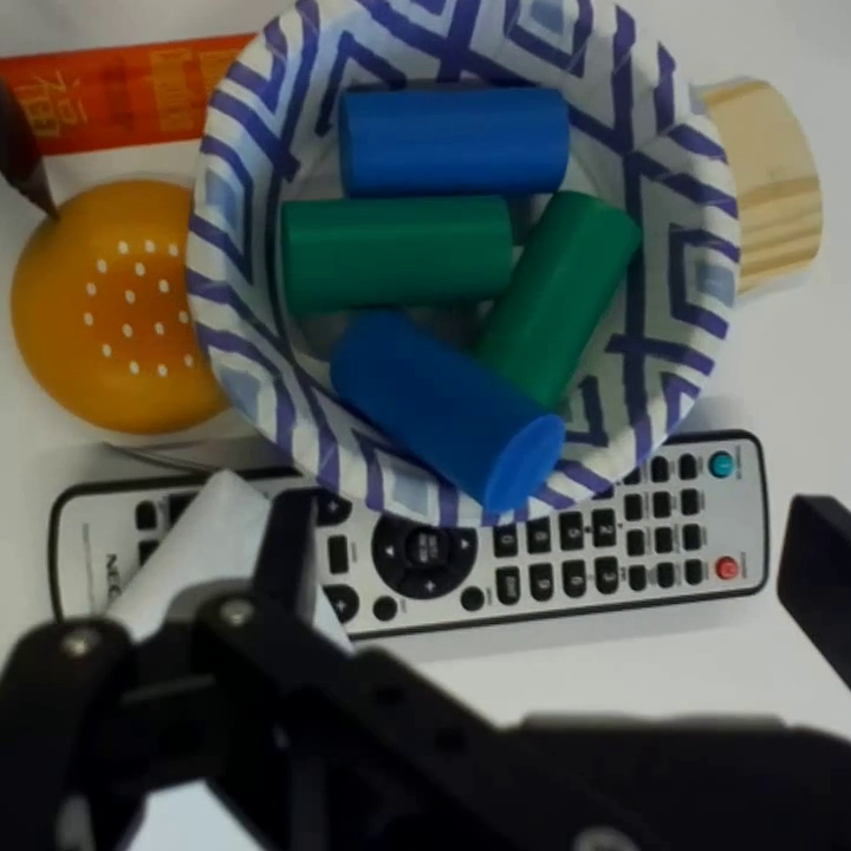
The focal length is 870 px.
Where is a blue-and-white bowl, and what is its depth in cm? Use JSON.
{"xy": [337, 45], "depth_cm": 21.7}
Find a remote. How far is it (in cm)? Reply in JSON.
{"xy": [657, 545], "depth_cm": 26.3}
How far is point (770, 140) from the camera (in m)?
0.27
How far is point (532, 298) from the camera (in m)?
0.23
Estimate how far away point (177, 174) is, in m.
0.25
